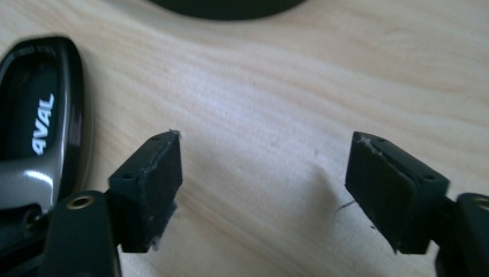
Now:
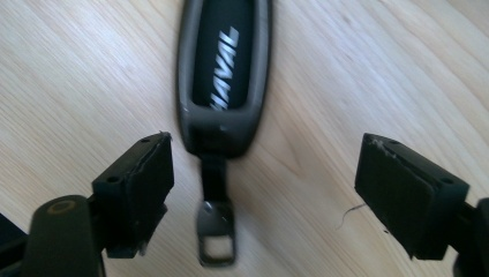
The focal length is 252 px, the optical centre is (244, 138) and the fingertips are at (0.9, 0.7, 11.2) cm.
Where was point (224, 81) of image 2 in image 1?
[42, 139]
